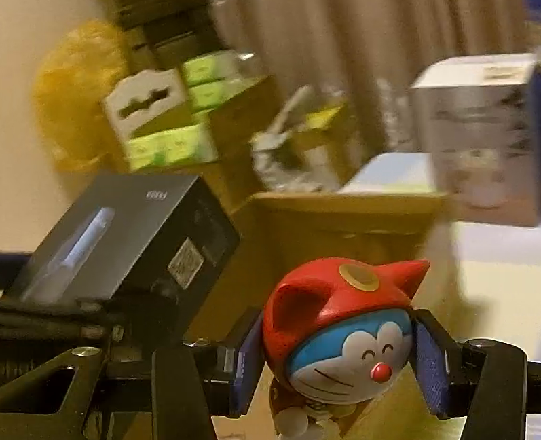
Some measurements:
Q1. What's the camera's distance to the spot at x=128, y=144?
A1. 1.34m

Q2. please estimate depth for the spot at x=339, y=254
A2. 0.51m

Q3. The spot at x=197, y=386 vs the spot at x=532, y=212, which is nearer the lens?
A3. the spot at x=197, y=386

